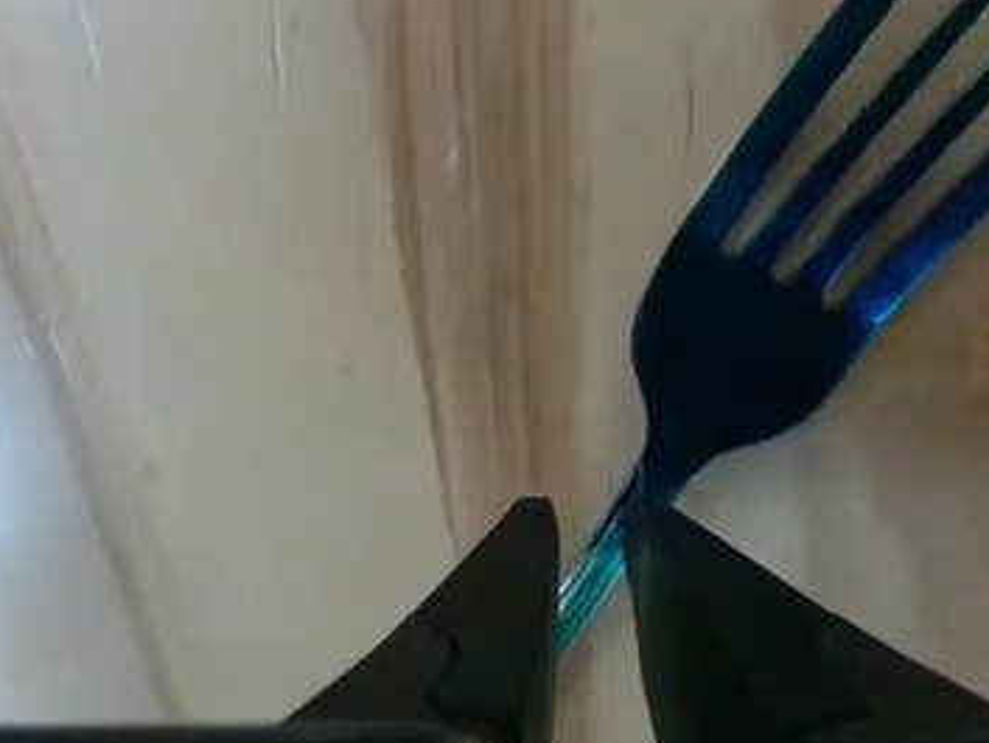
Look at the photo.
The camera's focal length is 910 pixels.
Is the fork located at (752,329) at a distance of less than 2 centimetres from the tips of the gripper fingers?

Nope

